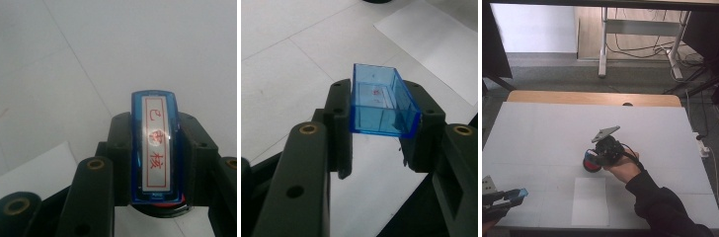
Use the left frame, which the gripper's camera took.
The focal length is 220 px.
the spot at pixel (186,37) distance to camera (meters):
0.22
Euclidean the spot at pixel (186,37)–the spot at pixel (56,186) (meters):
0.19
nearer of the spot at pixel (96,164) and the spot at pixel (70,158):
spot at pixel (96,164)
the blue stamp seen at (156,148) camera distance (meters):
0.08
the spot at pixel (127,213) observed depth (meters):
0.15
